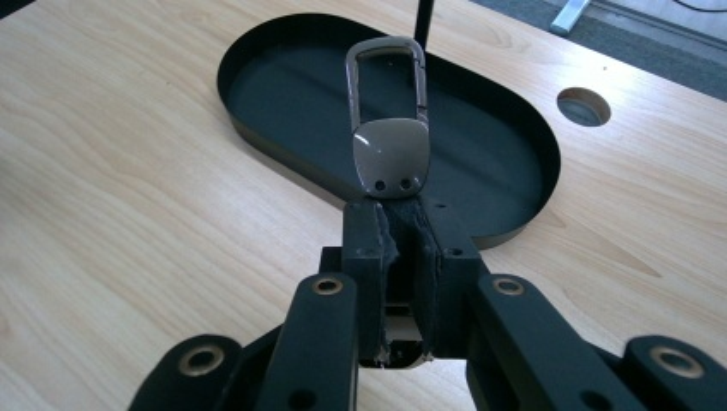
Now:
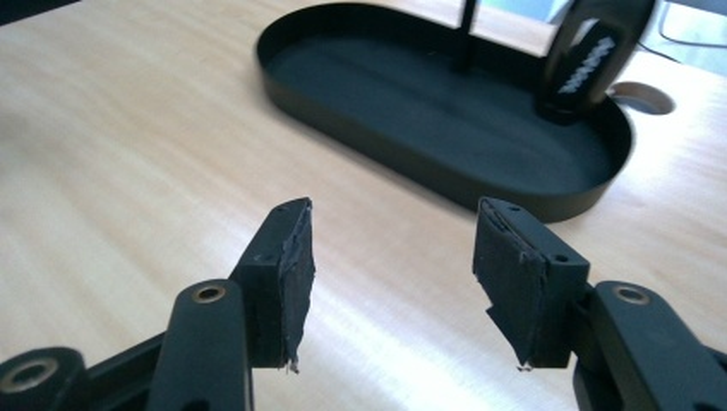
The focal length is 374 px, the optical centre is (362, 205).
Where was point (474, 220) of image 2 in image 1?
hidden
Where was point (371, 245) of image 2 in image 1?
hidden
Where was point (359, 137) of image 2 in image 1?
[320, 177]
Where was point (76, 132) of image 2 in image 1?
[57, 176]
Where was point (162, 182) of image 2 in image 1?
[147, 227]
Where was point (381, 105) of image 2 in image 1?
[341, 130]
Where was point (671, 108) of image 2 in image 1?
[608, 115]
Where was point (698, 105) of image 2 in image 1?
[631, 113]
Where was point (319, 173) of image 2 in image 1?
[287, 210]
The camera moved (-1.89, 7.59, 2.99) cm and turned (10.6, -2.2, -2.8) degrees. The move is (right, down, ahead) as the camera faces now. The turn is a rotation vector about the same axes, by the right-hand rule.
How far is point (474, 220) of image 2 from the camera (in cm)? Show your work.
Match in image 1: hidden, so can't triangulate
Depth by eye: about 23.2 cm
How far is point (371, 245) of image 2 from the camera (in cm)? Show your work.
Match in image 1: hidden, so can't triangulate
Depth by eye: about 21.9 cm
